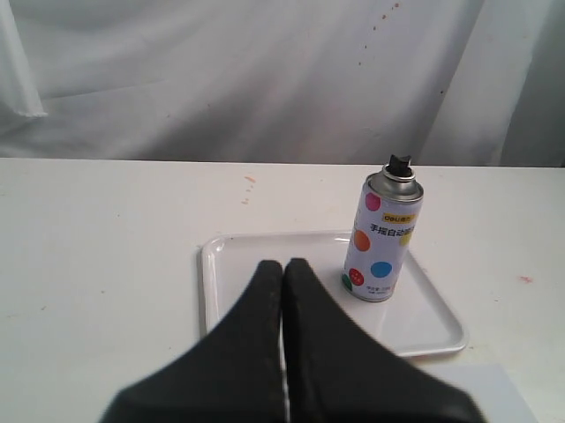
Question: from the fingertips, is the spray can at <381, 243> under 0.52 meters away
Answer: yes

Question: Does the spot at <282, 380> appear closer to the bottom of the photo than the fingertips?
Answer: yes

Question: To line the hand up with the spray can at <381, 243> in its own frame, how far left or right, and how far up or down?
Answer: 0.102 meters to the right and 0.134 meters down

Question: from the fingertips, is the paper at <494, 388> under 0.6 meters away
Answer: yes

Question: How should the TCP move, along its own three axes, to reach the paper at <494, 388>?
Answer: 0.196 meters to the right, 0.241 meters down and 0.216 meters forward

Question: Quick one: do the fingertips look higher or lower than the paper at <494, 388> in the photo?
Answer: higher

